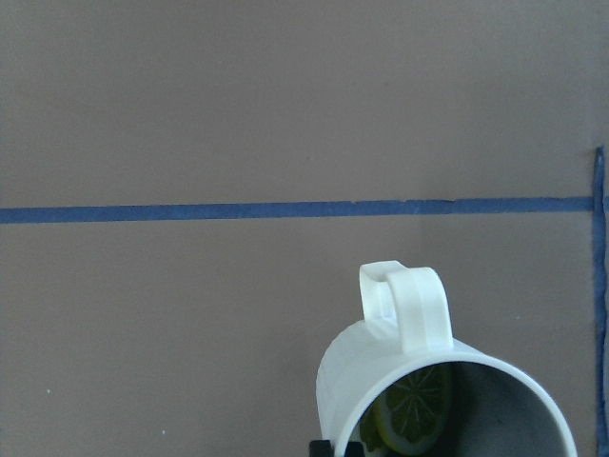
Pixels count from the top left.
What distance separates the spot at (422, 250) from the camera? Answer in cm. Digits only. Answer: 29.6
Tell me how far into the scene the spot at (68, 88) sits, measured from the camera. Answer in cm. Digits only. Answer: 28.8
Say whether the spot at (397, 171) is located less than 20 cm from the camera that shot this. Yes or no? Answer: no
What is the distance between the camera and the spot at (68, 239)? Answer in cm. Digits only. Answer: 28.7
